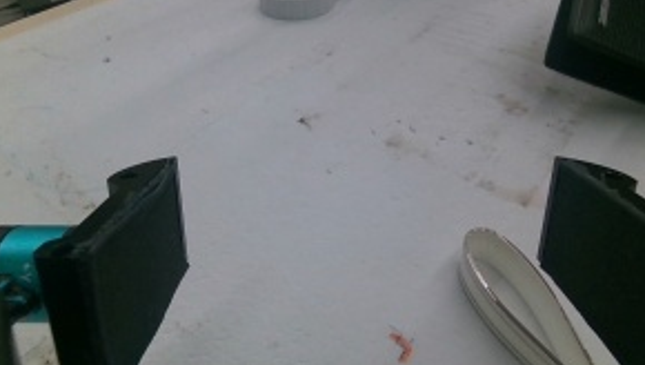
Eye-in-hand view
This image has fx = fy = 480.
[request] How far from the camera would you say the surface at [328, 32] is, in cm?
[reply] 34.4 cm
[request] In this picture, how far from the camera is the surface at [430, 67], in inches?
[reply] 11.9 in
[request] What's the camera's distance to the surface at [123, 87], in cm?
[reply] 29.6 cm
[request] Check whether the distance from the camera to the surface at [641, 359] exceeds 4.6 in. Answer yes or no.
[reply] No
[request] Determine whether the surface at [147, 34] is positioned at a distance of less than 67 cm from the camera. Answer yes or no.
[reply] Yes
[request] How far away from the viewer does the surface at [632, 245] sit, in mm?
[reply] 81 mm
